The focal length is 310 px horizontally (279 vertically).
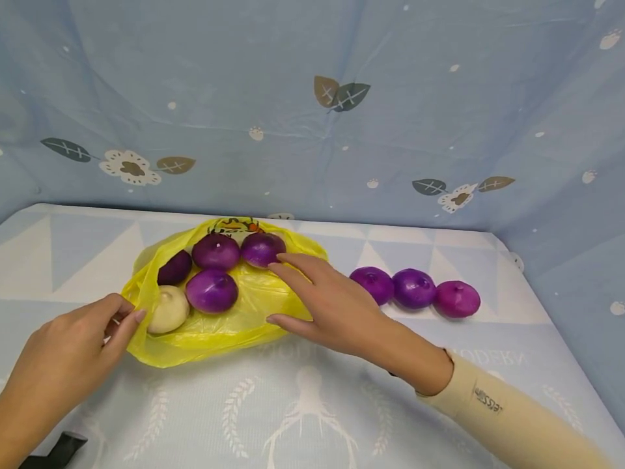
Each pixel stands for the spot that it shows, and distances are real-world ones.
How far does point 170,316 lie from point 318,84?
15.95 inches

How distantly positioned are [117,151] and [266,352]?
0.42 metres

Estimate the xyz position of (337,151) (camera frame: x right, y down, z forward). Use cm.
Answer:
(4.1, -15.6, 52.4)

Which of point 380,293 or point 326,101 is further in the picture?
point 380,293

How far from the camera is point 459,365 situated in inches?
13.10

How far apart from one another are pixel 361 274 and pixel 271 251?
15.7 centimetres

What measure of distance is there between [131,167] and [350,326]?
45.1 centimetres

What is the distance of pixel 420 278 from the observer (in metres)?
0.53

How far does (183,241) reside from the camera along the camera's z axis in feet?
1.31

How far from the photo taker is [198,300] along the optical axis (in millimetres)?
441

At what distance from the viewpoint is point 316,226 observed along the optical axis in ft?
2.14

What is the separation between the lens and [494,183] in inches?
25.64

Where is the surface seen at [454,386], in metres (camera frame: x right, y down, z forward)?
(0.146, 0.174, 0.326)

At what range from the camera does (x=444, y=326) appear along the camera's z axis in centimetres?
55.7

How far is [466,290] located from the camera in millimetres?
544

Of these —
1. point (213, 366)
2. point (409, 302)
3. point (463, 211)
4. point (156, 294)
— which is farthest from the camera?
point (463, 211)

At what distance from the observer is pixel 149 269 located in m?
0.37

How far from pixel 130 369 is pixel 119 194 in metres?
0.35

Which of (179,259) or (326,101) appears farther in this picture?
(179,259)

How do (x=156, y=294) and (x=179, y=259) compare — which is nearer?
(x=156, y=294)

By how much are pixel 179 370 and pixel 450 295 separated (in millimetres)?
456

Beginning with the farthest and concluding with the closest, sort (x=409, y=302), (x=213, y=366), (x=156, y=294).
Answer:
(x=409, y=302) → (x=213, y=366) → (x=156, y=294)

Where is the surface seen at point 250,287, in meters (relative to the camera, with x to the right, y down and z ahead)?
(-0.107, 0.100, 0.521)
